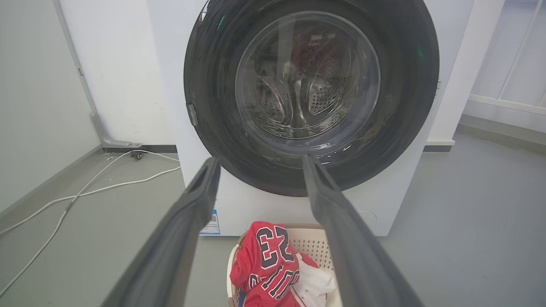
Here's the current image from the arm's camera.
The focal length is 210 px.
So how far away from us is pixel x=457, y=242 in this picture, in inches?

26.1 inches, roughly.

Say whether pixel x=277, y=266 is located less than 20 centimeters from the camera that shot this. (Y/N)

N.

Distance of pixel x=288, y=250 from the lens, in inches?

Around 17.6 inches.

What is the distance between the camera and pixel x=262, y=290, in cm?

Its depth is about 41.1 centimeters.

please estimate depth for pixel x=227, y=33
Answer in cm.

Maybe 37.2 centimeters.

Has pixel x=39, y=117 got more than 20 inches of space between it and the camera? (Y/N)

Y.

